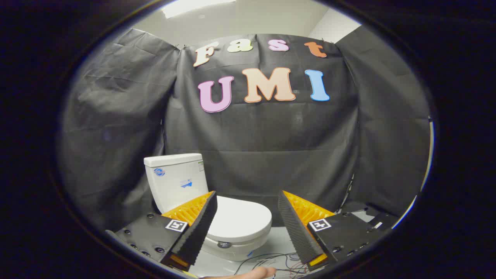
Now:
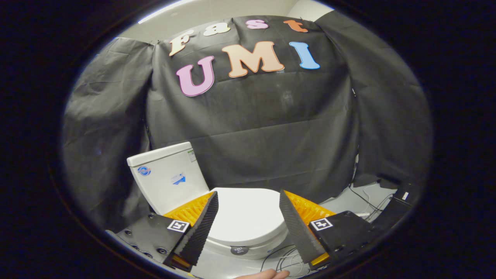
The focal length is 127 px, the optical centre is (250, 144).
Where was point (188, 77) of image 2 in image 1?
[208, 93]
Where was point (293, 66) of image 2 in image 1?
[304, 97]
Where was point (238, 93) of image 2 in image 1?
[250, 117]
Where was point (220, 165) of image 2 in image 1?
[223, 177]
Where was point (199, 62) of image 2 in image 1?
[220, 80]
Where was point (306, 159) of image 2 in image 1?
[300, 184]
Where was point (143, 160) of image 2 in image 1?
[161, 163]
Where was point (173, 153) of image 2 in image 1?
[187, 161]
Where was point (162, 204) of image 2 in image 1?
[167, 202]
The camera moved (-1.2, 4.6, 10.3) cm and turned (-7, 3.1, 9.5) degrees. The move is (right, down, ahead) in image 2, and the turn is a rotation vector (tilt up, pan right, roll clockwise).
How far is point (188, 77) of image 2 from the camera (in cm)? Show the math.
In image 1: (208, 93)
Lens distortion: too large to triangulate
Depth by eye ~ 64.5 cm
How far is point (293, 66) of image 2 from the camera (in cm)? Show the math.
In image 1: (304, 97)
Lens distortion: too large to triangulate
Depth by eye ~ 60.0 cm
